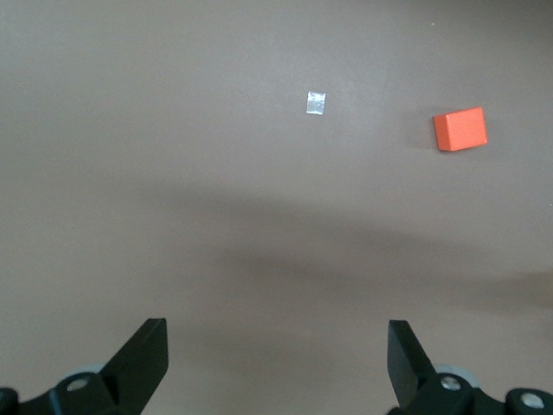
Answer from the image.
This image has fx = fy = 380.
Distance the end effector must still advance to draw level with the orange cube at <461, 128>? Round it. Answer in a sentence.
Along the gripper's pointing direction, the orange cube at <461, 128> lies ahead of the fingertips by 34 centimeters.
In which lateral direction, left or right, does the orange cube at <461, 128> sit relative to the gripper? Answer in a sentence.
To line up with the orange cube at <461, 128>, the gripper must shift right.
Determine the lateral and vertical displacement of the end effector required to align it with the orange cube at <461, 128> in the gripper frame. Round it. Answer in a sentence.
The alignment correction needed for the orange cube at <461, 128> in the end effector's frame is 22 centimeters to the right and 11 centimeters up.
